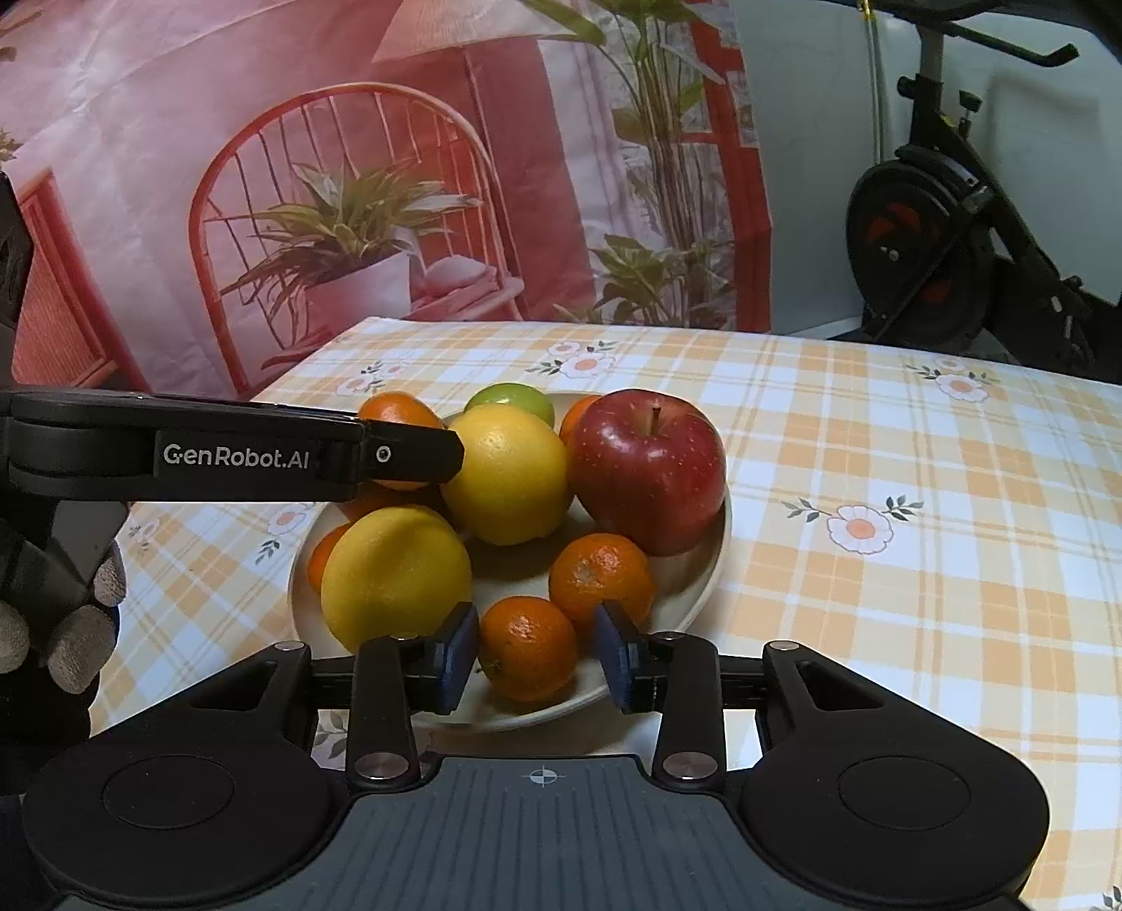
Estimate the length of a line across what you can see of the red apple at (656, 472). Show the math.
Physical span ≈ 6.4 cm
Endpoints: (576, 423), (719, 510)
Span in the image = sqrt((719 - 576)^2 + (510 - 423)^2) = 167 px
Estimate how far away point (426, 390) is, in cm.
39.4
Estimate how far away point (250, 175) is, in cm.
47.1
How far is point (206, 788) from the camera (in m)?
0.045
